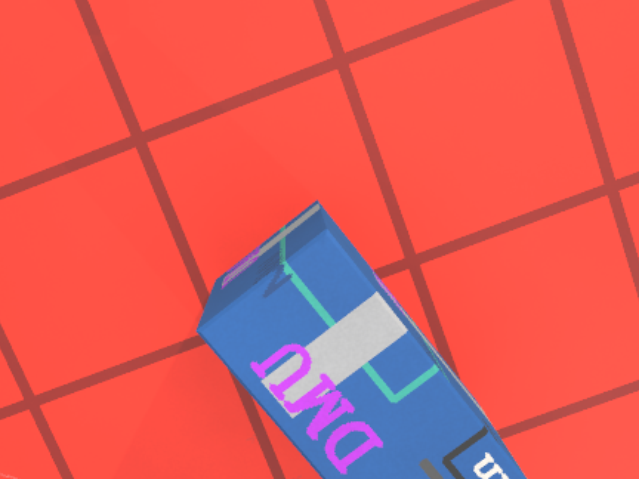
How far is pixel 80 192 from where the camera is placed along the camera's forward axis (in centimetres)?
21.1

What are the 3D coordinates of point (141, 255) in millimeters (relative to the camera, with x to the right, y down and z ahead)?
(-48, 4, 215)

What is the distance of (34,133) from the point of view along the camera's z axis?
20.8 cm

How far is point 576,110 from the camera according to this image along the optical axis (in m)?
0.213

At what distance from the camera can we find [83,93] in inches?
8.15

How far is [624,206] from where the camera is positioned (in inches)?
8.58

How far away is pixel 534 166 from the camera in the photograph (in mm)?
215

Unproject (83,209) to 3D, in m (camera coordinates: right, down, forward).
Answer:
(-0.062, -0.008, 0.212)

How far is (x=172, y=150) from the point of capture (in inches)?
8.28

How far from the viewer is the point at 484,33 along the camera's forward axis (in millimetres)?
209

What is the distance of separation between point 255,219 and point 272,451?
0.218 feet

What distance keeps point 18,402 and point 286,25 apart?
0.125m
